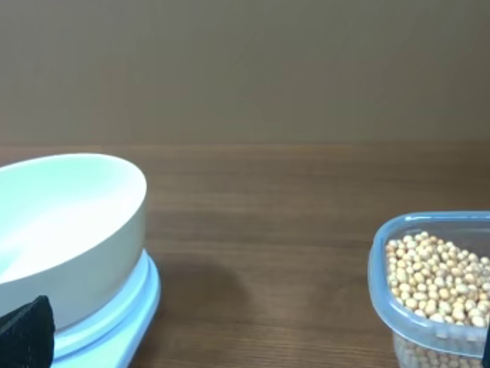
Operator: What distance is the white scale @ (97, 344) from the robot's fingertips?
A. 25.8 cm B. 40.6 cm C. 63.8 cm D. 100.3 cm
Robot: A
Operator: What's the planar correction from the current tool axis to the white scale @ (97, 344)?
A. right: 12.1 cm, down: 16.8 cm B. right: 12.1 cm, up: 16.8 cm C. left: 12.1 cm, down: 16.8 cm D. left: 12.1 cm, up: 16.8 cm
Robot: C
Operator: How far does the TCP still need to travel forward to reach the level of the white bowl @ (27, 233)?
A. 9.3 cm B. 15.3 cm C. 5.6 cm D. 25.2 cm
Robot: D
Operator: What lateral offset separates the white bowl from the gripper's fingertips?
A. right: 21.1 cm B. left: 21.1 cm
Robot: B
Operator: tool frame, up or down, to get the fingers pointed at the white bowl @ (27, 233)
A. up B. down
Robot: B
